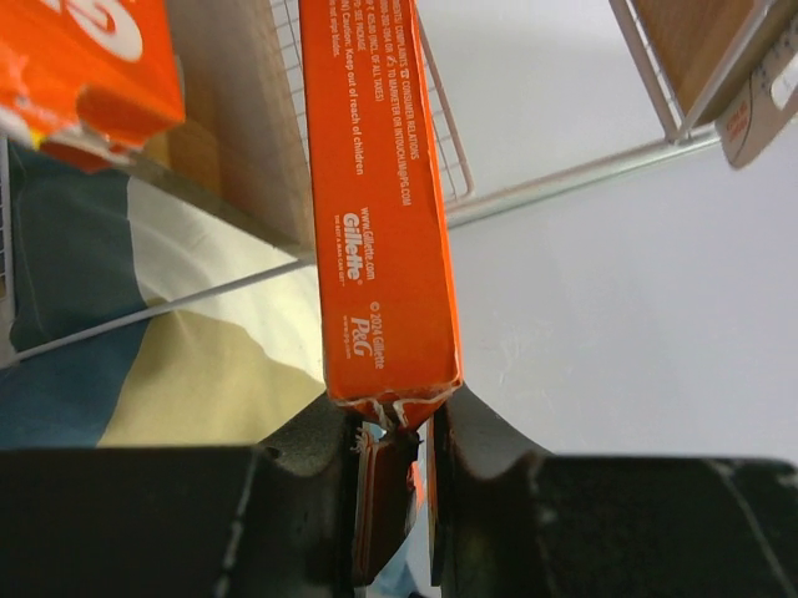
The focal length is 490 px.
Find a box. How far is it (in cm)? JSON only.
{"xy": [389, 312], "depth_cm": 8.4}
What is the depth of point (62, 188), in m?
0.263
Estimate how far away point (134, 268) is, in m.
0.242
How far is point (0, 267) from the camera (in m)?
0.253
